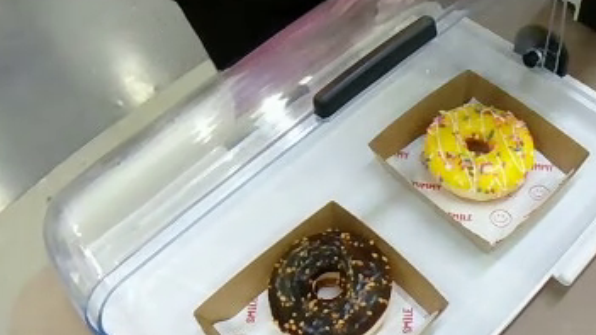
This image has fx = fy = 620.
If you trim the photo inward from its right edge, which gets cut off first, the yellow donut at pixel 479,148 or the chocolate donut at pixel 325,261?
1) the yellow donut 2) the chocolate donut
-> 1
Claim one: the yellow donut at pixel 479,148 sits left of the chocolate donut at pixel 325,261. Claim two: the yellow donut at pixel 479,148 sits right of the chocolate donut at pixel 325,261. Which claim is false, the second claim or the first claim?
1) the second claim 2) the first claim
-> 2
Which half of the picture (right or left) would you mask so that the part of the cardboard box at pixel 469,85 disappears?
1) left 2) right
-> 2
